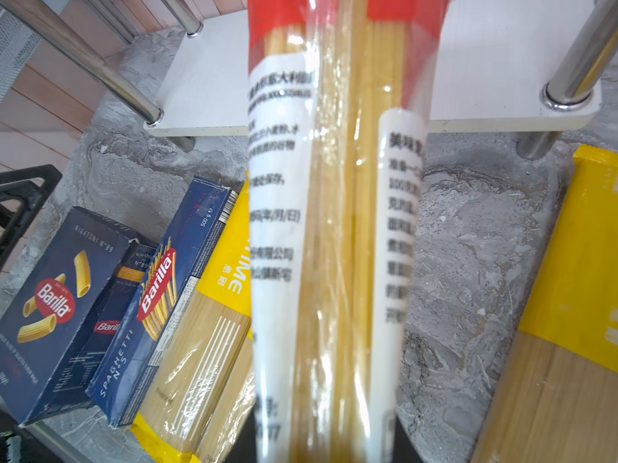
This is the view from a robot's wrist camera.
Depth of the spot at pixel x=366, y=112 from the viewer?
Looks like 0.063m.
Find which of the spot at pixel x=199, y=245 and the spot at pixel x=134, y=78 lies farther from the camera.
Farther: the spot at pixel x=134, y=78
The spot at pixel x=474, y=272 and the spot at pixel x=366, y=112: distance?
Roughly 0.227m.
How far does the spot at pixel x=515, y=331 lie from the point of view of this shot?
Maybe 0.210m.
